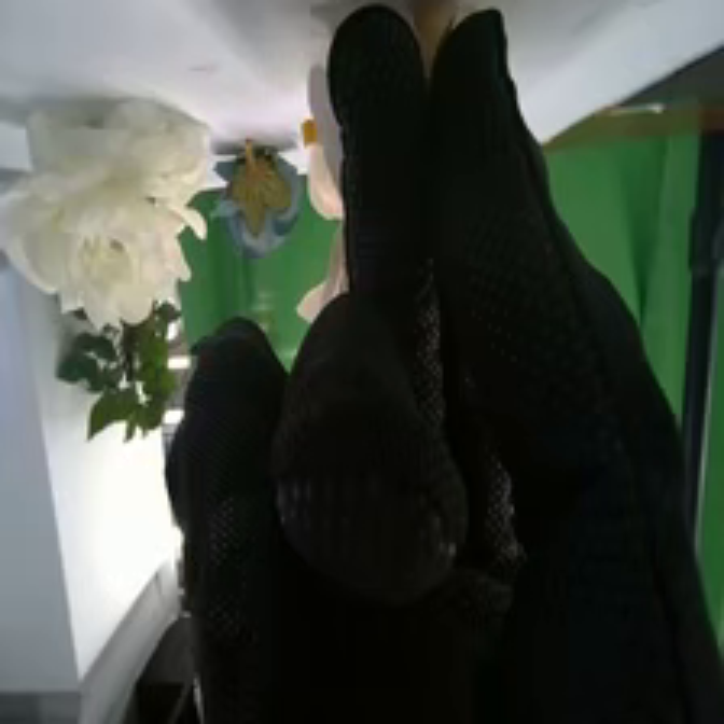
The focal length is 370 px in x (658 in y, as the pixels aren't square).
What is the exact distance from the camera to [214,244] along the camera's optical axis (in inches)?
51.12

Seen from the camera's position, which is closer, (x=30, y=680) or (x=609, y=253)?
(x=609, y=253)

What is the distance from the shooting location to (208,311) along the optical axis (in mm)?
1301

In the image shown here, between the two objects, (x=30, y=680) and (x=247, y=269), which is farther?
(x=30, y=680)

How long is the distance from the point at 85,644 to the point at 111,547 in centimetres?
37.8

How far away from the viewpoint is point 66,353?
2.450 metres

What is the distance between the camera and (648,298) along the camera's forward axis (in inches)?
45.29

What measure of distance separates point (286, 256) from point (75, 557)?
2221 mm

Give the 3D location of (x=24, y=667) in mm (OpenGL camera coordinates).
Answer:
(-2289, -1164, -2440)

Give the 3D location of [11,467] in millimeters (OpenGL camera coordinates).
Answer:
(-2229, -382, -2283)

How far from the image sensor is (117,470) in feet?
9.066

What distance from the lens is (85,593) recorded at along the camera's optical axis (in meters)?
2.500

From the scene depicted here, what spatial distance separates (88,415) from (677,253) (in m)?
3.284

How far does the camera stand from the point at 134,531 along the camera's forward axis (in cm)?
287.2

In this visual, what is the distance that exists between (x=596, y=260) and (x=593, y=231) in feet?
0.175

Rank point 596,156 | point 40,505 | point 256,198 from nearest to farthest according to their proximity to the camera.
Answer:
point 256,198 < point 596,156 < point 40,505

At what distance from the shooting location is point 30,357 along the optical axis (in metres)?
2.245

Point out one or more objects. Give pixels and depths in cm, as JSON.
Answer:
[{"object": "large white bloom", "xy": [105, 227], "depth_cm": 11.9}, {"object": "bluish flower", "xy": [260, 198], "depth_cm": 18.6}]
